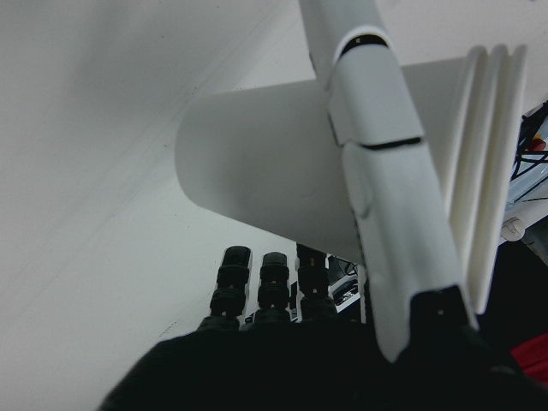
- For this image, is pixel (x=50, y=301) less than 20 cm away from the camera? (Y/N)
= N
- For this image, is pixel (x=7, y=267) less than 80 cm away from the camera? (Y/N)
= Y
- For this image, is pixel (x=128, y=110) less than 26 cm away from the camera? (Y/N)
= N
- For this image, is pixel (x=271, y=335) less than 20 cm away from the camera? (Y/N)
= Y
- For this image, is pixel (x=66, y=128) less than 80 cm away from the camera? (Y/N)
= Y
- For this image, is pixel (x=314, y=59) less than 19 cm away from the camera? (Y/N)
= Y
